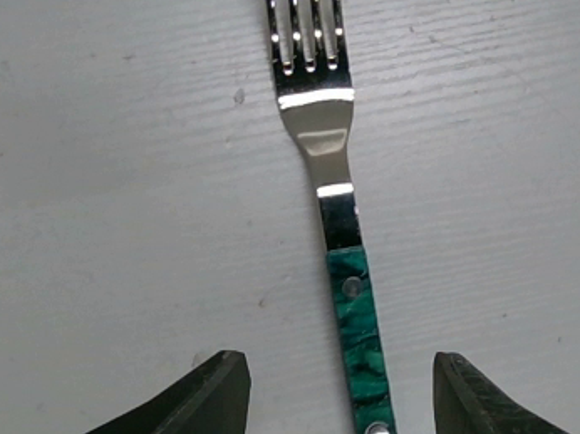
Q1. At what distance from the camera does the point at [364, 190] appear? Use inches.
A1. Close to 8.3 in.

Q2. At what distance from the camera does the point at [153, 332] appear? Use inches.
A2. Close to 8.0 in.

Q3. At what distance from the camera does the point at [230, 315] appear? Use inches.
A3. Close to 8.0 in.

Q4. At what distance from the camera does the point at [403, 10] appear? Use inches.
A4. Close to 8.5 in.

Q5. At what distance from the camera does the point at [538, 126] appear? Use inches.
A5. Close to 8.5 in.

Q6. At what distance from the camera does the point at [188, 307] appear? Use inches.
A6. Close to 8.0 in.

